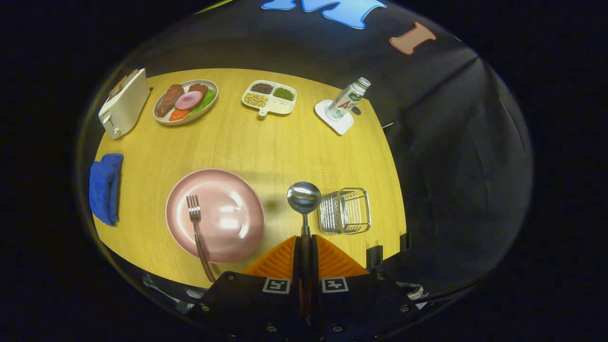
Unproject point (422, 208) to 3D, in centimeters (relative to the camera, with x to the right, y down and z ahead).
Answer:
(64.4, 19.9, 68.5)

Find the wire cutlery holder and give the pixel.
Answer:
[345, 211]

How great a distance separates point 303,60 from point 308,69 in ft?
0.20

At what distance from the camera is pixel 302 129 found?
432 mm

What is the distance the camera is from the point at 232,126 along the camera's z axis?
343 mm

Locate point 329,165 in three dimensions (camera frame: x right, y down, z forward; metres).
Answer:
(0.060, -0.039, 0.423)

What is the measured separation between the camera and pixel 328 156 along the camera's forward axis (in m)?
0.43

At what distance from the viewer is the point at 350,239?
36.9cm

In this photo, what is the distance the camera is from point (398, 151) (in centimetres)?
81.3

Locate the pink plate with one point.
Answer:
(238, 190)

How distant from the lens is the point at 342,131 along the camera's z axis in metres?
0.49

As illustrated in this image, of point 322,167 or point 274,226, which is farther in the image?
point 322,167

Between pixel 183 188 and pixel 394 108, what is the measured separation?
3.384 feet

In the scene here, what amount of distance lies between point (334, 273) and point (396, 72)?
2.759 feet

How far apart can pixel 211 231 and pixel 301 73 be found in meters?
0.71

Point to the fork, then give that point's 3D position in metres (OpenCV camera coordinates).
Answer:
(197, 227), at (-0.209, 0.110, 0.226)

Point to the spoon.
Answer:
[304, 199]

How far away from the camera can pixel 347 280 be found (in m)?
0.06

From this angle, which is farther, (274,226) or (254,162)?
(254,162)

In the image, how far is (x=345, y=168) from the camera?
0.44 meters

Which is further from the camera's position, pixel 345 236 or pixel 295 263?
pixel 345 236
